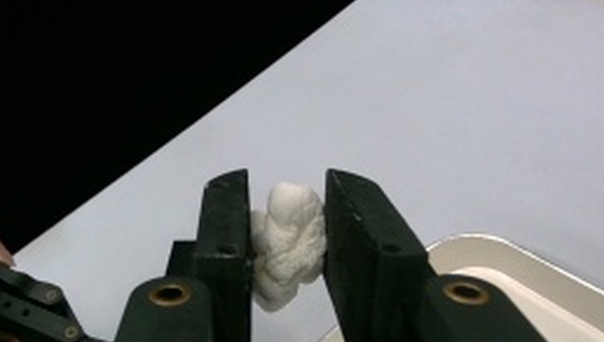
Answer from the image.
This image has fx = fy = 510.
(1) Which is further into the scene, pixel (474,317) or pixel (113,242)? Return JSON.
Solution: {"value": "pixel (113,242)"}
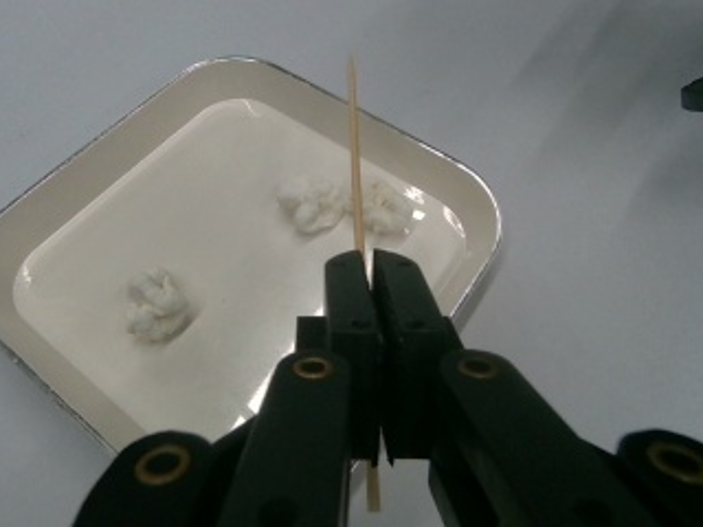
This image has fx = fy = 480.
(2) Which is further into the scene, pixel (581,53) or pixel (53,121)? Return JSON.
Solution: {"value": "pixel (581,53)"}
